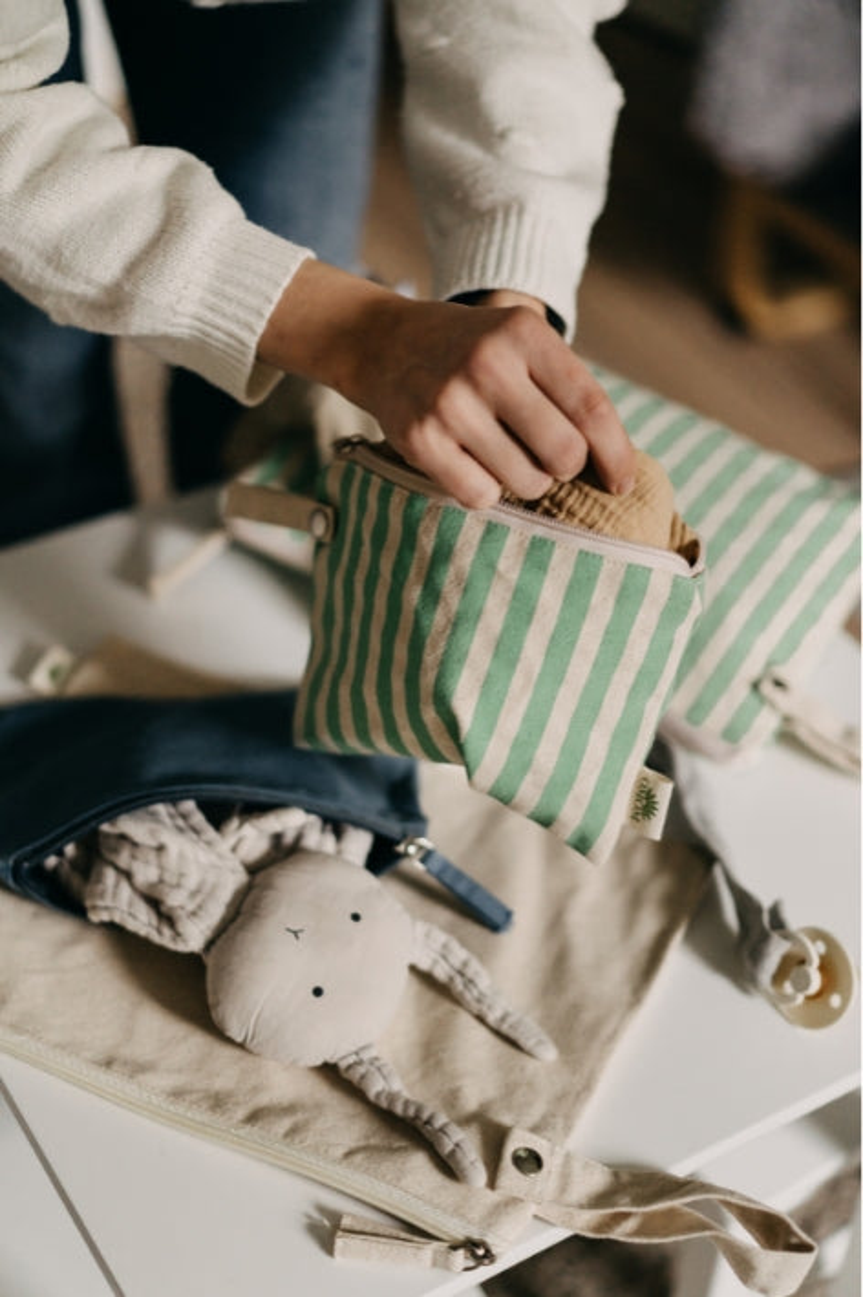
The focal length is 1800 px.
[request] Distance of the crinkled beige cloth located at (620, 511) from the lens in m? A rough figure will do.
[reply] 0.75 m, roughly.
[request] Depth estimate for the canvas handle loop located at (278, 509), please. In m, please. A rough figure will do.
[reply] The camera is 0.86 m from the canvas handle loop located at (278, 509).
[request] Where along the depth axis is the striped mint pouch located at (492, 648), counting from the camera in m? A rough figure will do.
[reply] The striped mint pouch located at (492, 648) sits about 0.76 m away.
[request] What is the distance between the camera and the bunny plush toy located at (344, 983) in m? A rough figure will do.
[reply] Close to 0.79 m.
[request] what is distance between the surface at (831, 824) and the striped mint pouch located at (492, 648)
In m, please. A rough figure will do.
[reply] Straight line: 0.27 m.
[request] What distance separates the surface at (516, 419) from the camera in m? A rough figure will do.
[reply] 0.72 m.
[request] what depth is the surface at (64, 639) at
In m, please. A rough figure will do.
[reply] Its depth is about 0.99 m.
